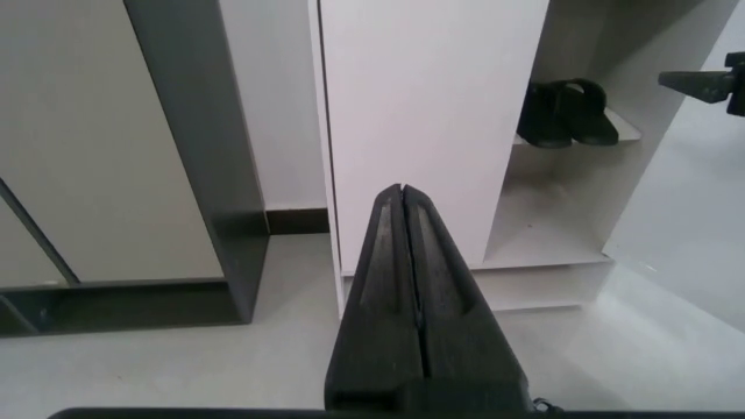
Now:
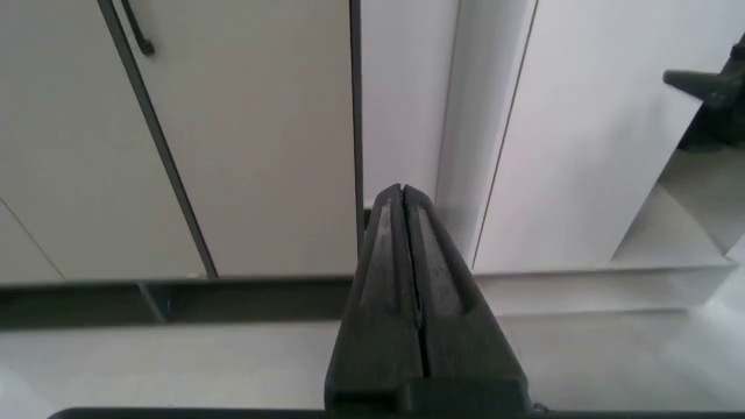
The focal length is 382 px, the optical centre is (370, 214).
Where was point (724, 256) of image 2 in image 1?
[601, 253]
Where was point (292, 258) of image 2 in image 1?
[150, 264]
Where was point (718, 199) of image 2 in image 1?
[598, 195]
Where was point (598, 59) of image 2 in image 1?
[403, 55]
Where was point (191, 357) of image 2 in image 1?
[62, 367]
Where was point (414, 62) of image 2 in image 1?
[287, 62]
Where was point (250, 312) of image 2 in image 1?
[131, 319]
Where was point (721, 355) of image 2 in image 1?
[603, 352]
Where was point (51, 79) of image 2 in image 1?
out of view
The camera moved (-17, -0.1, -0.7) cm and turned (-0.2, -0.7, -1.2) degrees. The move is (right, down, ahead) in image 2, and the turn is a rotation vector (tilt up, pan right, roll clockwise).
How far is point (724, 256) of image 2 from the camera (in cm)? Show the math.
Same point in image 1: (601, 253)
Lens distortion: small
Without the rotation = (601, 253) rotated by (0.2, 0.7, 1.2) degrees = (606, 257)
Shift in x = 606 - 724 = -118 px
Pixels from centre = 606 - 370 = 236 px
Depth = (focal length × move right - pixels from centre × move ahead) / shift = (382 × (-17) - 236 × (-0.7)) / (-118) = (-6494 - (-165.2)) / (-118) = -6328.8 / (-118) = 53.6 cm
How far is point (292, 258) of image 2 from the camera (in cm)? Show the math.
Same point in image 1: (150, 264)
Lens distortion: small
Without the rotation = (150, 264) rotated by (0.2, 0.7, 1.2) degrees = (155, 258)
Shift in x = 155 - 292 = -137 px
Pixels from centre = 155 - 370 = -215 px
Depth = (focal length × move right - pixels from centre × move ahead) / shift = (382 × (-17) - (-215) × (-0.7)) / (-137) = (-6494 - 150.5) / (-137) = -6644.5 / (-137) = 48.5 cm
